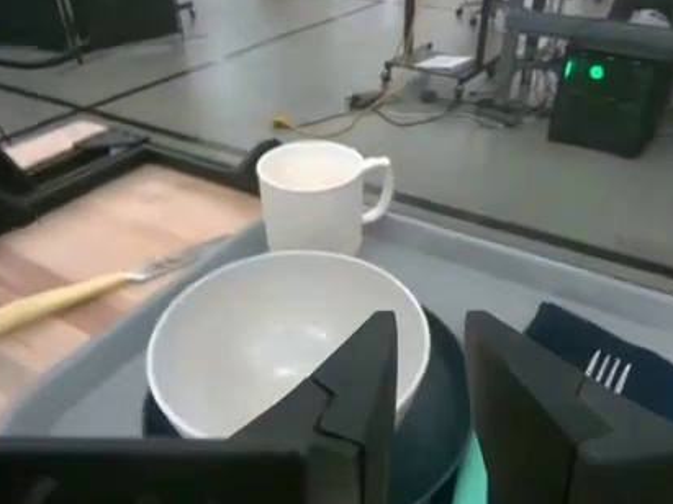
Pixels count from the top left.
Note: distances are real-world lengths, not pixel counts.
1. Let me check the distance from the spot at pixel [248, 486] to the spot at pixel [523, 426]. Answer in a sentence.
They're about 4.9 cm apart.
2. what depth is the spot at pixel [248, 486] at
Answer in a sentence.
It's about 3.6 cm away.
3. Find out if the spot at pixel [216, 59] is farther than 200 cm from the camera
Yep
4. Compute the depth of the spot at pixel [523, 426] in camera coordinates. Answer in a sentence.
It's about 7.2 cm away.
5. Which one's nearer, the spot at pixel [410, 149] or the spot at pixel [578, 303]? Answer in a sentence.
It's the spot at pixel [578, 303].
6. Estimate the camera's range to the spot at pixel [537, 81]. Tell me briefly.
Depth: 303.7 cm.
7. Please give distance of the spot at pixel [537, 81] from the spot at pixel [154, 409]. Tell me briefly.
Around 321.1 cm, point to point.
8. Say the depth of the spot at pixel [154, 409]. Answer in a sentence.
That's 32.1 cm.
